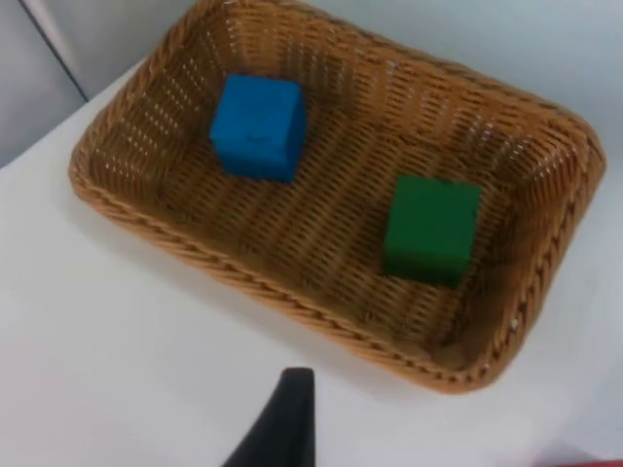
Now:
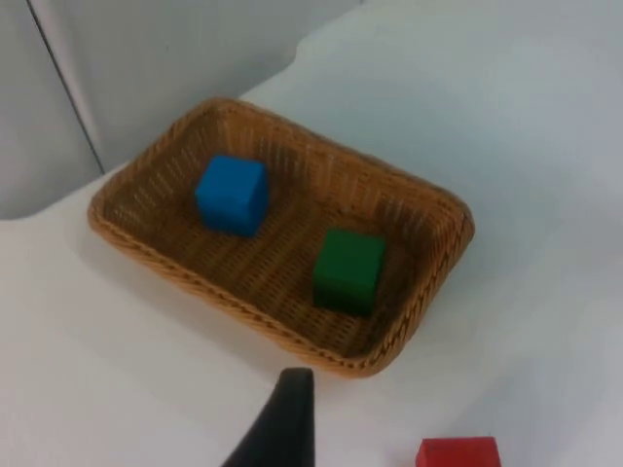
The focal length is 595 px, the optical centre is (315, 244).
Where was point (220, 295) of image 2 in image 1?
[262, 283]
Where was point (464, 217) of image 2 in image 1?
[589, 145]
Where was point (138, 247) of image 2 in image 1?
[144, 221]
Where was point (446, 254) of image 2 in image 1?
[569, 204]
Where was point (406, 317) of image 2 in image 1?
[522, 301]
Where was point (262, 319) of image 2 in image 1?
[323, 317]
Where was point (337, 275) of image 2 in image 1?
[418, 244]
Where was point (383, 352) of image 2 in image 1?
[495, 355]
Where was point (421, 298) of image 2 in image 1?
[539, 270]
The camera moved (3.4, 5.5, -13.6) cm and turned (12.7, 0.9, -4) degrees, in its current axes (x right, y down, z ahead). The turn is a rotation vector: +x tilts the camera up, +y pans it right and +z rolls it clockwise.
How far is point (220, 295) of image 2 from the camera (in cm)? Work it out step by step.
Same point in image 1: (262, 283)
Lens distortion: small
With the camera's turn undone = (262, 283) rotated by (-12.7, -0.9, 4) degrees = (243, 415)
Parallax in y = 415 - 295 = 120 px
Pixels from centre = 415 - 244 = 171 px
Depth = (focal length × move down - pixels from centre × move ahead) / parallax = (595 × 5.5 - 171 × (-13.6)) / 120 = (3272.5 - (-2325.6)) / 120 = 5598.1 / 120 = 46.7 cm
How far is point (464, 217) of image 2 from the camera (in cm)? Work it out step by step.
Same point in image 1: (589, 145)
Lens distortion: small
With the camera's turn undone = (589, 145) rotated by (-12.7, -0.9, 4) degrees = (577, 297)
Parallax in x = 577 - 464 = 113 px
Pixels from centre = 577 - 315 = 262 px
Depth = (focal length × move right - pixels from centre × move ahead) / parallax = (595 × 3.4 - 262 × (-13.6)) / 113 = (2023 - (-3563.2)) / 113 = 5586.2 / 113 = 49.4 cm
